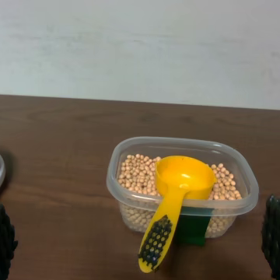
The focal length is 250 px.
How far from the camera would you say the green label at [196, 228] is? Give it in centimetres. Just the number. 26.3
Gripper needs to go left or right to reach the green label at [196, 228]? right
